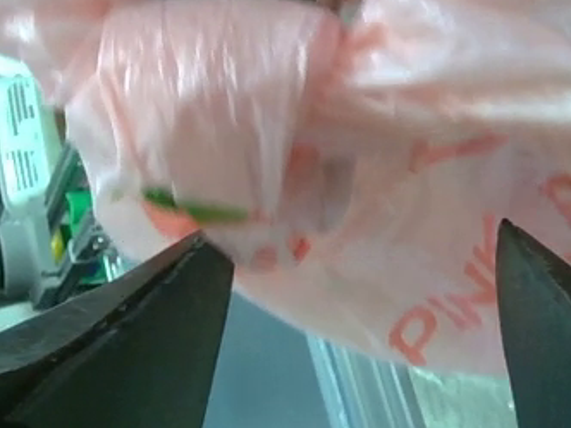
Tell me which of point (x=226, y=126) and point (x=104, y=401) is more distant from the lens.
Options: point (x=104, y=401) | point (x=226, y=126)
-> point (x=226, y=126)
Please report the distance between the lens and point (x=279, y=45).
Options: 4.6 inches | 7.3 inches | 18.4 inches | 11.6 inches
-> 4.6 inches
What's the depth of point (x=332, y=246) in this frame?
Options: 3.9 inches | 8.8 inches | 5.9 inches | 13.1 inches
-> 5.9 inches
